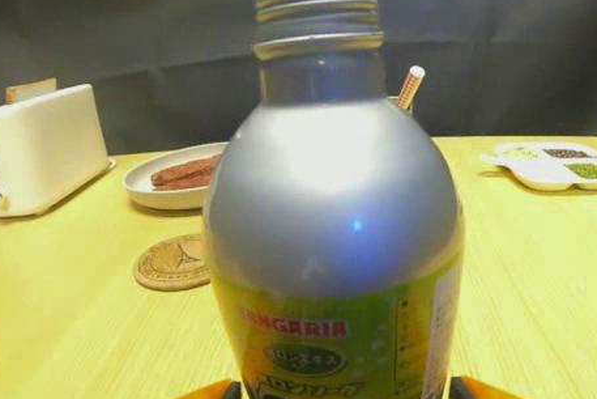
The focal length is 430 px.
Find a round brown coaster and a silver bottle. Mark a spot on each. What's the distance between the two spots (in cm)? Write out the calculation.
Round brown coaster: at (173, 263), depth ≈ 33.5 cm
Silver bottle: at (332, 254), depth ≈ 8.6 cm
Difference across the image ≈ 14.6 cm
Depth difference = 33.5 − 8.6 = 24.9 cm
Distance = √(difference across the image² + depth difference²) = √(14.6² + 24.9²) = 28.9 cm
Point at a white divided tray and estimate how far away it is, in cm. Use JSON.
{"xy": [557, 165], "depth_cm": 47.3}
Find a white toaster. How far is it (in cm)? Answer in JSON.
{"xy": [35, 148], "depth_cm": 46.2}
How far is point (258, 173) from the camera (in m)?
0.091
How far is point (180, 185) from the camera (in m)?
0.494
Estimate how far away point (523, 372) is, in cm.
20.9
